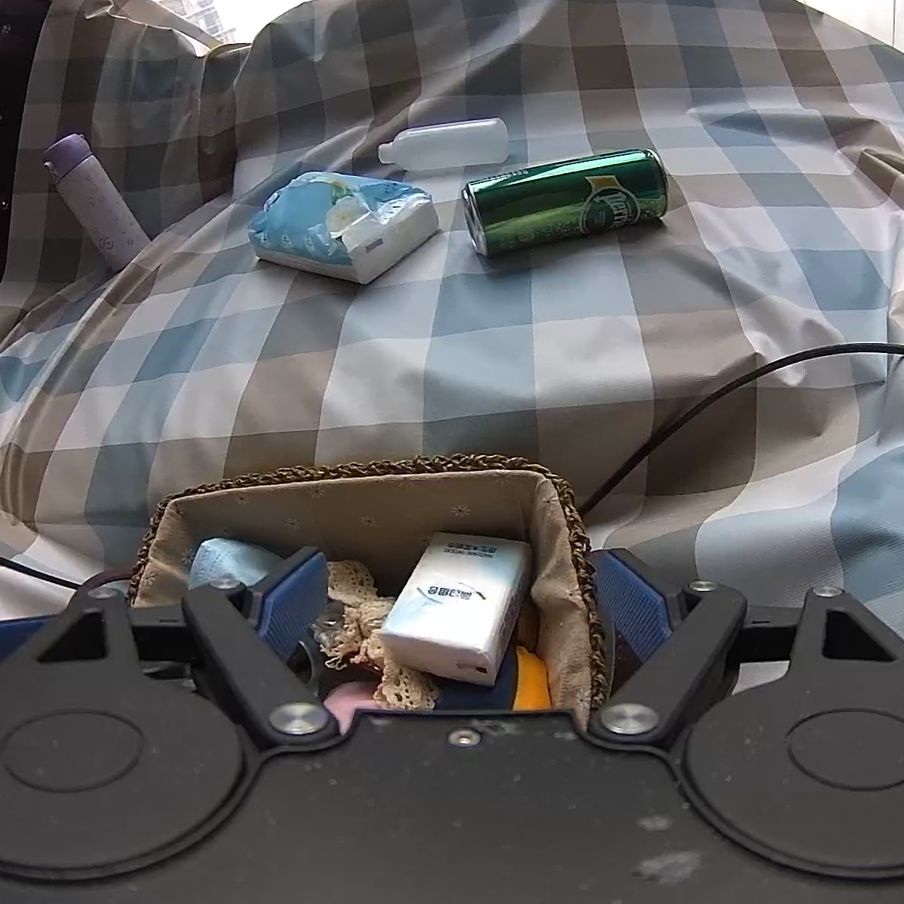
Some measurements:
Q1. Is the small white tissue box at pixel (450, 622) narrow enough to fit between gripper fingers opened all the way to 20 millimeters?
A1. No

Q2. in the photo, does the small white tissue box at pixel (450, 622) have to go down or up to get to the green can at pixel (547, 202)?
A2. Up

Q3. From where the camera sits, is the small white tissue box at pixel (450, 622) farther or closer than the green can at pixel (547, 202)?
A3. Closer

